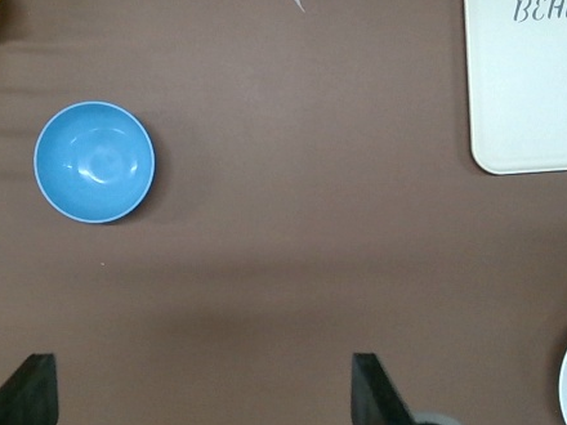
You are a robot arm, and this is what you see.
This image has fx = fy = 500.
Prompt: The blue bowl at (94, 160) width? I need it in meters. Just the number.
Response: 0.133

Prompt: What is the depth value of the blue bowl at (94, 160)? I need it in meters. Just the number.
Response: 0.585

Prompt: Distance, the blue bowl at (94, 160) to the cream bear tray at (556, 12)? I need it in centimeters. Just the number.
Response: 56.5

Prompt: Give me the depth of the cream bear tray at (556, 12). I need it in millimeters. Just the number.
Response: 576

